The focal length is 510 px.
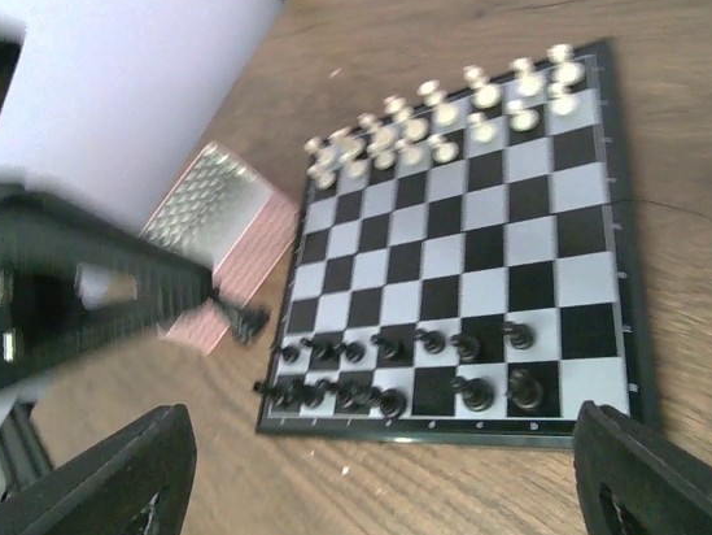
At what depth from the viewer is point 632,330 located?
0.265 meters

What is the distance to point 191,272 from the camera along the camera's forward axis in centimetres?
19.0

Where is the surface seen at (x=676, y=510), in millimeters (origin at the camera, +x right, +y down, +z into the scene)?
(41, 31, 63)

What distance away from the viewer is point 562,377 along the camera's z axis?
10.92 inches

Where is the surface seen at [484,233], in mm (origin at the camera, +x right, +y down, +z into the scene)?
(89, -24, 346)

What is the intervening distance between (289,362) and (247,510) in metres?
0.115

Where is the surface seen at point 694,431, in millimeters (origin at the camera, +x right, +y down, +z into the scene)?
(168, 82, 245)

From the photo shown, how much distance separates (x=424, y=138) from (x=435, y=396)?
8.43 inches

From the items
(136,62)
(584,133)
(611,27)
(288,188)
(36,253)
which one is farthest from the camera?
(136,62)

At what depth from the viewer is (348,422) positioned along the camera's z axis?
350 mm

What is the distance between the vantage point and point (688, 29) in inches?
13.18

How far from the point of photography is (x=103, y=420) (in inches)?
22.11

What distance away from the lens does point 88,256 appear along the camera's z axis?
6.95 inches

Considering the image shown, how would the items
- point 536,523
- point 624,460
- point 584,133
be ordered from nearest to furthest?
1. point 624,460
2. point 536,523
3. point 584,133

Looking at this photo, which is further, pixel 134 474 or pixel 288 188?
pixel 288 188

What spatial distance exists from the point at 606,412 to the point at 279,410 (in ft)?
1.102

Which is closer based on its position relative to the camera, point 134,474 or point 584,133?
point 134,474

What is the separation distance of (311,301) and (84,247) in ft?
0.829

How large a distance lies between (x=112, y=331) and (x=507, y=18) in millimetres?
425

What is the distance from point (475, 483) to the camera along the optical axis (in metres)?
0.299

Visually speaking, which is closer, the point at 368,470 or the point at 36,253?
the point at 36,253

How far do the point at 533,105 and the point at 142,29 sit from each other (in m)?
0.573

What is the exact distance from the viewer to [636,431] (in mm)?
76
